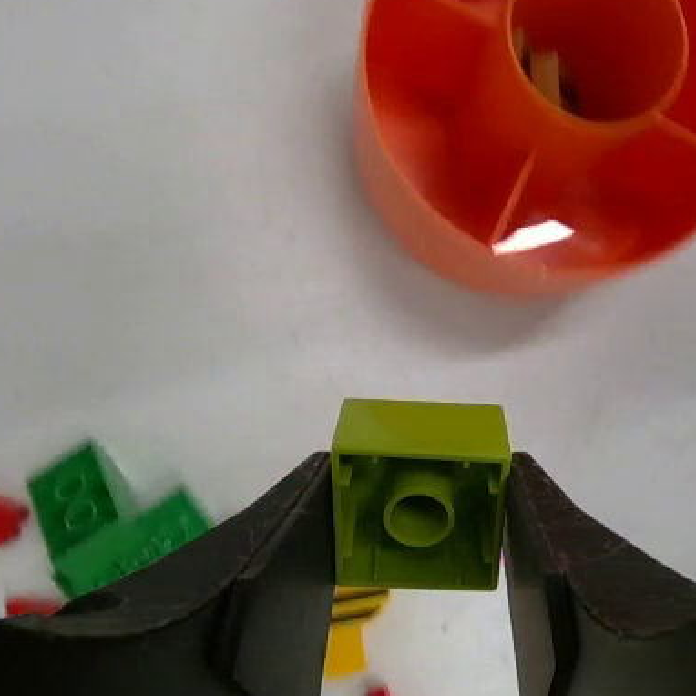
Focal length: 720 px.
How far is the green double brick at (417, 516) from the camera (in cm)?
15.0
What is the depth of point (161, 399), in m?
0.31
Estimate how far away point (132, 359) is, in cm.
30.9
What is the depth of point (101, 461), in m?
0.29
